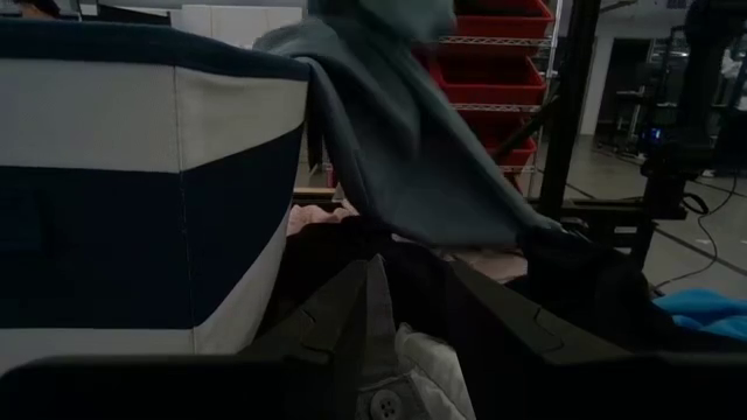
### In a straight line, is the button within 7 cm of where the gripper's fingertips are? Reply YES or NO.
NO.

### Does the distance from the fingertips to the grey-teal garment at (403, 193), in a straight line, come to more than 40 cm? Reply YES or NO.
NO.

